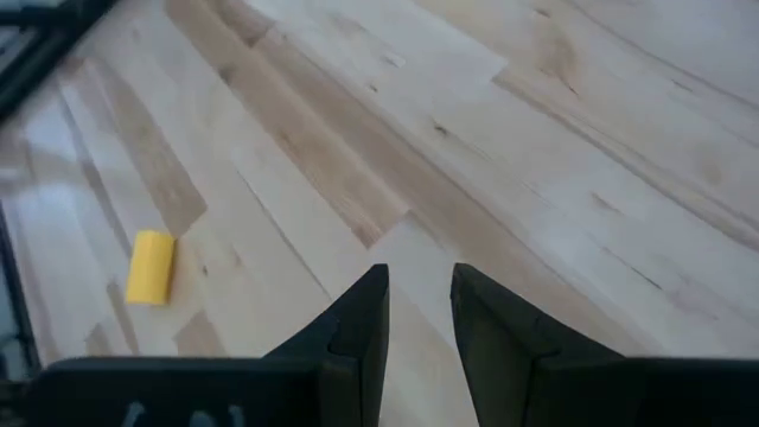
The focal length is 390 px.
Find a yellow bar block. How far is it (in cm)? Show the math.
Pixel: (148, 280)
Opposite edges: (146, 302), (154, 232)
Size in pixels = √((154 - 146)² + (302 - 232)²) = 70 px
Physical size ≈ 6.1 cm
Depth = focal length × physical size / size in pixels = 390 × 6.1 / 70 = 34.0 cm
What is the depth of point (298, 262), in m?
0.303
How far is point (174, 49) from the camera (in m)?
0.456
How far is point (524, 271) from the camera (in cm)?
24.1
